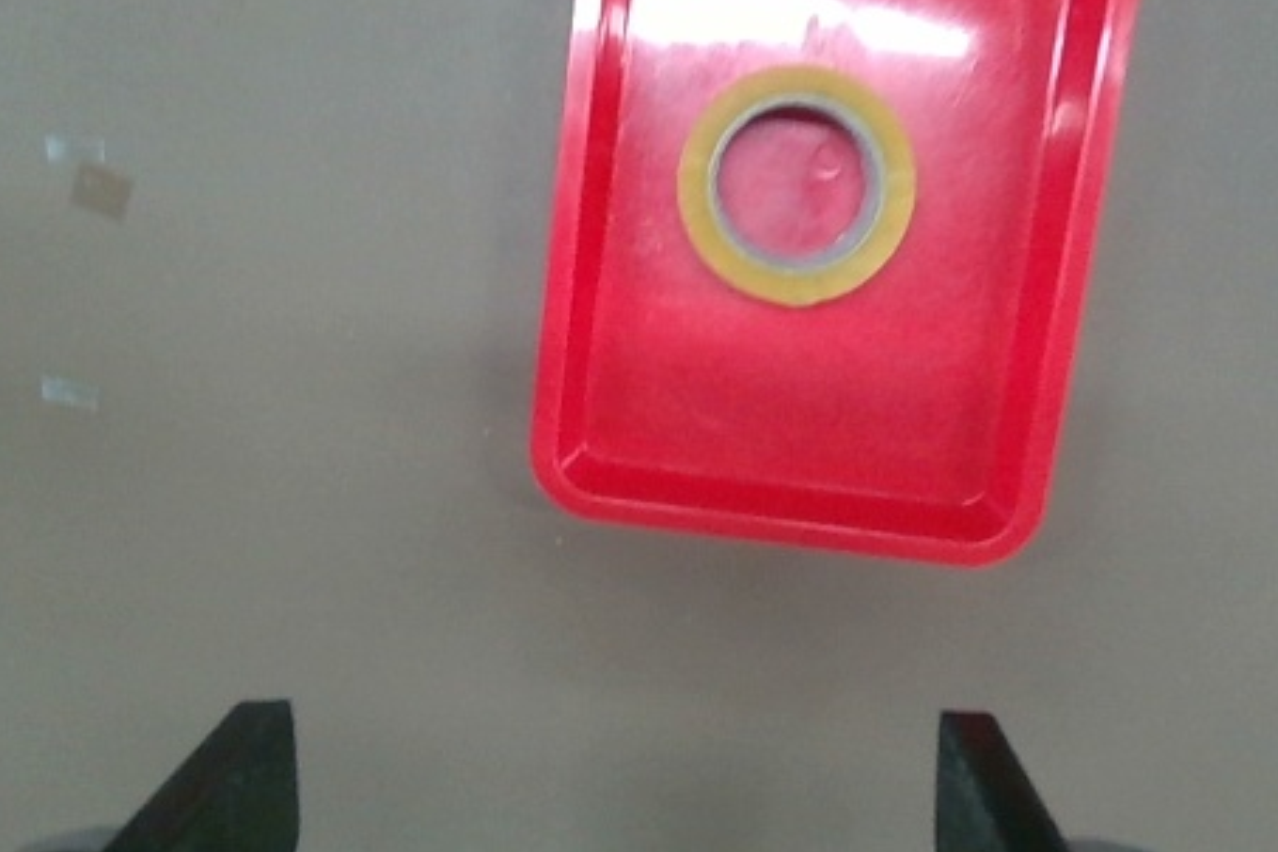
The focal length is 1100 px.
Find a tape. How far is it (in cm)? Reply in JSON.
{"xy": [794, 283], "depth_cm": 52.9}
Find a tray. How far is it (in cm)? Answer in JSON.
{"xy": [890, 9], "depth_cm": 54.4}
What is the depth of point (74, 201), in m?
0.575
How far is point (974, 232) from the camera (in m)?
0.563
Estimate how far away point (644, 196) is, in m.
0.564
